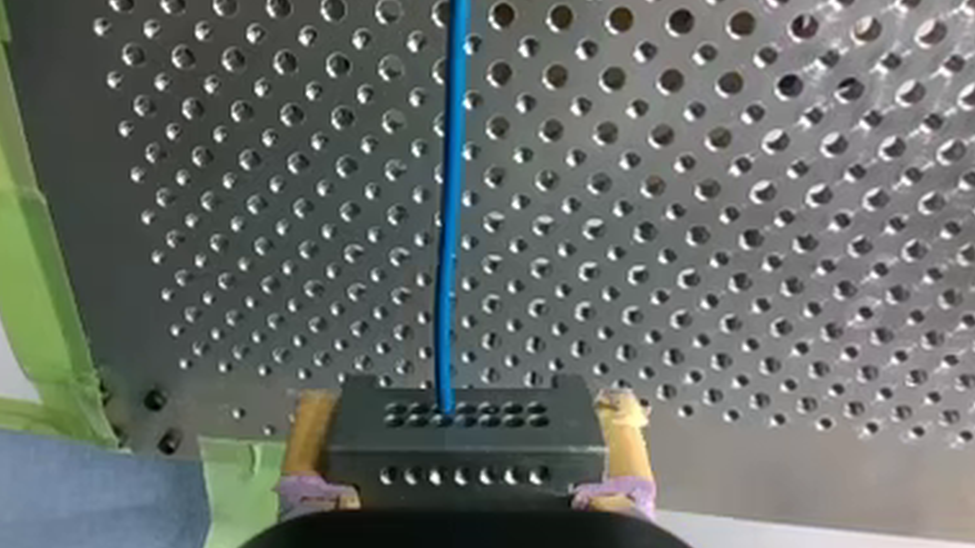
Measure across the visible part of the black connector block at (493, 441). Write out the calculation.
True span ~ 3.9 cm
Edges: (325, 441), (603, 441)
Span in pixels = 603 - 325 = 278 px
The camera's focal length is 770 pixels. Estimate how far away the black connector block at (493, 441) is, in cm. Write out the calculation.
Depth = focal length * true span / span in pixels = 770 * 3.9 / 278 = 10.8 cm
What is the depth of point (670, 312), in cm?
32.4
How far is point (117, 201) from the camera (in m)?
0.33
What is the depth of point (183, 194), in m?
0.32
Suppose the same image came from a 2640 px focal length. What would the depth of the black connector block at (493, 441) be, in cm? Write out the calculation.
Depth = focal length * true span / span in pixels = 2640 * 3.9 / 278 = 37.0 cm
